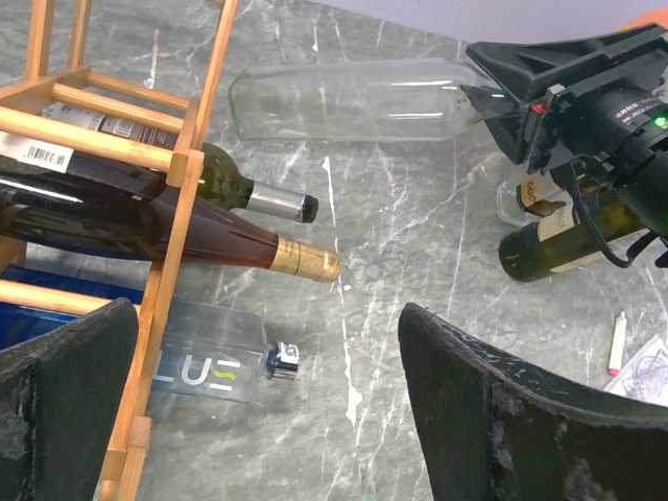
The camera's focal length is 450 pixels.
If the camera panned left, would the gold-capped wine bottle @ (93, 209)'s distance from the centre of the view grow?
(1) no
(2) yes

(1) no

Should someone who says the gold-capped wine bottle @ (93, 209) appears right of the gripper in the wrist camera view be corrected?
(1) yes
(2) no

(1) yes

